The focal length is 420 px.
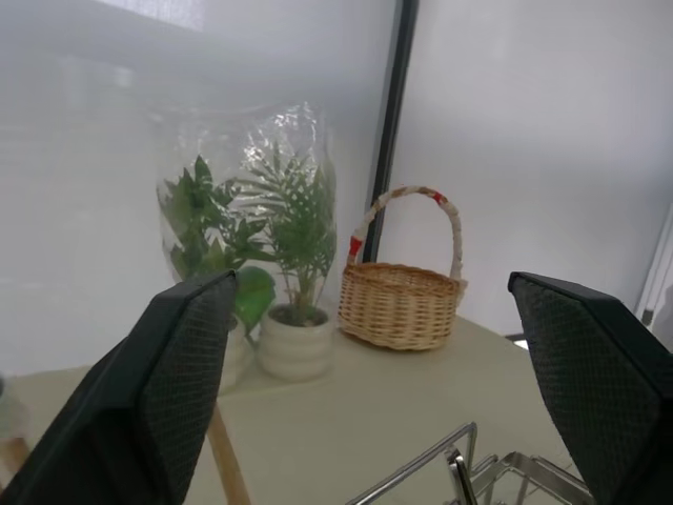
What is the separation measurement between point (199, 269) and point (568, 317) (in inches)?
17.59

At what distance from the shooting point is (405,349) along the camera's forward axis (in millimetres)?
665

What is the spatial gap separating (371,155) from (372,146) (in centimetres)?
1.8

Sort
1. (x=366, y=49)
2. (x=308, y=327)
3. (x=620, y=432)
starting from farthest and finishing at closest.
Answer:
(x=366, y=49)
(x=308, y=327)
(x=620, y=432)

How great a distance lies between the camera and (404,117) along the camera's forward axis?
93.5cm

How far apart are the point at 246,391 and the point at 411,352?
0.281 m

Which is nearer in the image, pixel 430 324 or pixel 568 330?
pixel 568 330

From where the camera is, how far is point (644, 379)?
0.060 meters

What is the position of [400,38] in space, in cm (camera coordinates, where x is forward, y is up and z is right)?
(86.2, 44.8, 13.1)

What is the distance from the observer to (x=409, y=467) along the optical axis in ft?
0.555

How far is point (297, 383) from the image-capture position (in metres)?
0.537

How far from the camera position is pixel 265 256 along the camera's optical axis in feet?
1.679

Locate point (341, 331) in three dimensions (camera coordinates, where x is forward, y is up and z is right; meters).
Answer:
(0.706, -0.131, 0.007)

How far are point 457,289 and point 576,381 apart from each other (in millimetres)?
643

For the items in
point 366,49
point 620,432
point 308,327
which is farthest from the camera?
point 366,49

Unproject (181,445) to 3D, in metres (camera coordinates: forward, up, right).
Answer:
(0.071, -0.033, -0.026)

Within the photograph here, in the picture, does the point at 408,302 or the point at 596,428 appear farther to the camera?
the point at 408,302

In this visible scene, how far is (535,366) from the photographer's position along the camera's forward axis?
0.093 m

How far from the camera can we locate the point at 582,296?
0.252 ft

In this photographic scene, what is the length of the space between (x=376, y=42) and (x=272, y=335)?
636 millimetres

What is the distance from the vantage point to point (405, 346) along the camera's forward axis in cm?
64.1

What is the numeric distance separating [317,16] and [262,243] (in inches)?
19.80

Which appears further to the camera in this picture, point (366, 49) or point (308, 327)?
point (366, 49)
